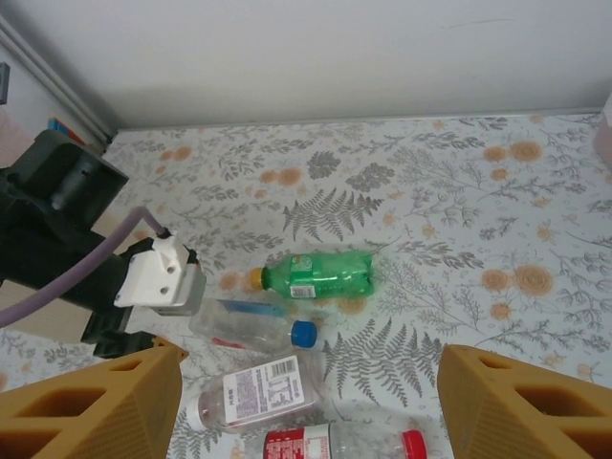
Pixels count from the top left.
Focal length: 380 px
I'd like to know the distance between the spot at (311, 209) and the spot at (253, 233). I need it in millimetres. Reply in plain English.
The actual distance between the spot at (311, 209) and the spot at (253, 233) is close to 99 mm.
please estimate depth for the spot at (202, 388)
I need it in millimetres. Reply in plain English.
The z-distance from the camera to the spot at (202, 388) is 485 mm.
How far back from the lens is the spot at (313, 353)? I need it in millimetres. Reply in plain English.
In camera coordinates, the spot at (313, 353) has a depth of 468 mm.
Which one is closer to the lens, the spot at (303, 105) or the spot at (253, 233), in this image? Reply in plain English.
Out of the spot at (303, 105) and the spot at (253, 233), closest to the camera is the spot at (253, 233).
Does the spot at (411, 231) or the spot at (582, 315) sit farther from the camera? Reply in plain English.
When the spot at (411, 231) and the spot at (582, 315) are compared by camera distance, the farther is the spot at (411, 231).
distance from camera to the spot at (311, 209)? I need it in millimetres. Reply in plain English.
The range from the camera to the spot at (311, 209) is 590 mm.
